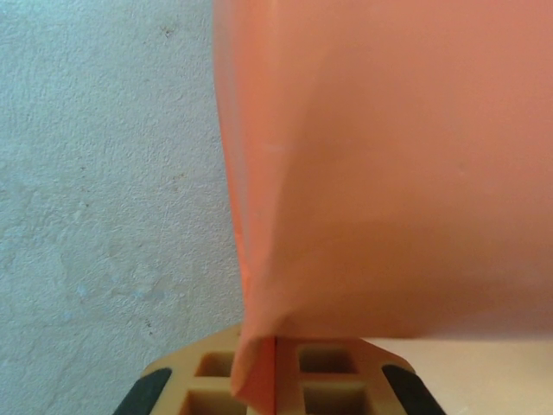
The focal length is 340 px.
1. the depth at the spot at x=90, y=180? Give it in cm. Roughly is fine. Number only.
10
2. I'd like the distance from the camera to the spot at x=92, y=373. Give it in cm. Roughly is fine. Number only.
9
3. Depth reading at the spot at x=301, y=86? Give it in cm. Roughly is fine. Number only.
10
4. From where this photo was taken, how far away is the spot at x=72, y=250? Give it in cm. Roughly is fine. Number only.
10
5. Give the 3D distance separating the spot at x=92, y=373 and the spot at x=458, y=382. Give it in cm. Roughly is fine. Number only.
11
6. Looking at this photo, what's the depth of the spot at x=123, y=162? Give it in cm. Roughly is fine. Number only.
10
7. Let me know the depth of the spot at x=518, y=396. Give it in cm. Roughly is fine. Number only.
11
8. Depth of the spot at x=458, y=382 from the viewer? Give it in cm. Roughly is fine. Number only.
10
